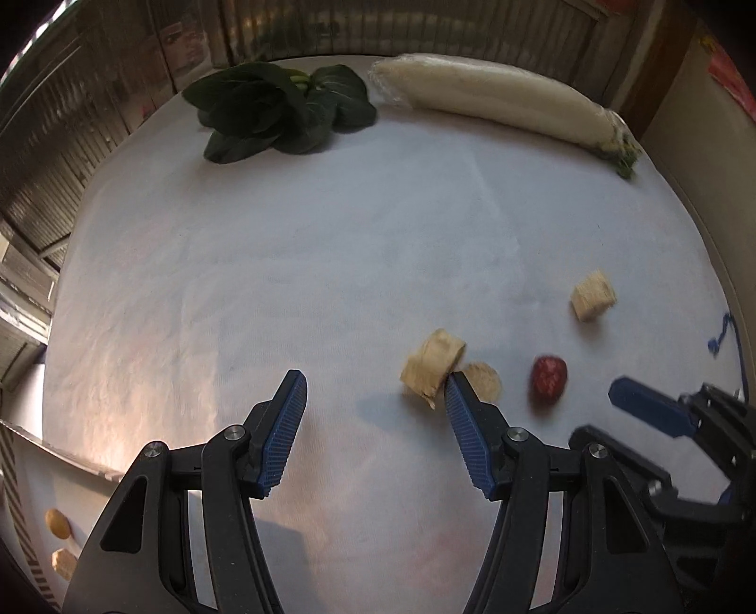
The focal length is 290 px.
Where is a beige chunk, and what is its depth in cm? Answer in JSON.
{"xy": [426, 370], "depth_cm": 11.6}
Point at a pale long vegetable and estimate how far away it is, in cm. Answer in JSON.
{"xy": [476, 88], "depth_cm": 20.0}
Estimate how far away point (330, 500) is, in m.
0.114
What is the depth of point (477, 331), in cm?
15.0
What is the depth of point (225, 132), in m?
0.204
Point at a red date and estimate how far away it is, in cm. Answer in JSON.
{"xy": [549, 370], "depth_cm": 12.8}
